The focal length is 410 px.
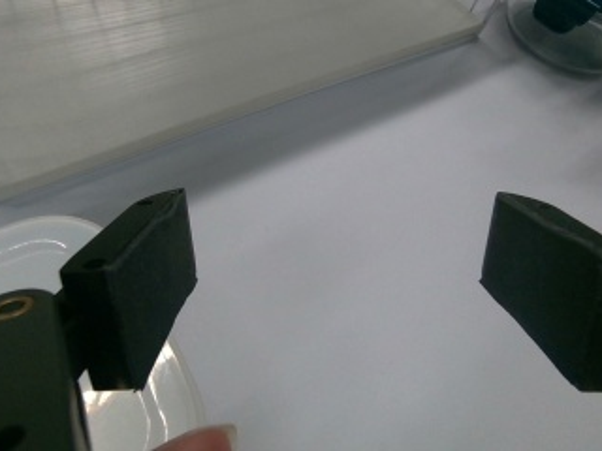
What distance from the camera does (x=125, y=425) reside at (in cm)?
17.6

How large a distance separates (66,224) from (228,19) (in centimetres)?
22.0

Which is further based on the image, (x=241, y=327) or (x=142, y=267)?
(x=241, y=327)

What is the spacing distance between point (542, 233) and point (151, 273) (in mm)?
82

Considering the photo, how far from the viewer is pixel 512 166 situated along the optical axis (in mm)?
297

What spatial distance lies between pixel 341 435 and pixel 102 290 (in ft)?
0.506

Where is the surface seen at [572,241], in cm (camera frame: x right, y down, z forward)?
(5.3, 0.3, 7.7)

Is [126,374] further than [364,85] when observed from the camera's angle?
No

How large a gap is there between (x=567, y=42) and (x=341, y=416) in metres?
0.411

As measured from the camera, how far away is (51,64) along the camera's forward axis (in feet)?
0.842

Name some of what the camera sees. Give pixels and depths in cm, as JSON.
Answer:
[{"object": "pale flat board", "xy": [196, 76], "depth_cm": 27.1}]

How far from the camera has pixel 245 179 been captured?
0.253 metres

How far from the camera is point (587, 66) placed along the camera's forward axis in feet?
1.228

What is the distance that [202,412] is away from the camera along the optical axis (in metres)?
0.182

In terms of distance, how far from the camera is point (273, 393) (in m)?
0.192

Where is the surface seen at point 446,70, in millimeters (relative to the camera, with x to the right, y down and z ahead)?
(124, -132, 343)

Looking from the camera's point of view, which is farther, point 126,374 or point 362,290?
point 362,290

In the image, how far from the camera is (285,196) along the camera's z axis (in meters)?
0.251
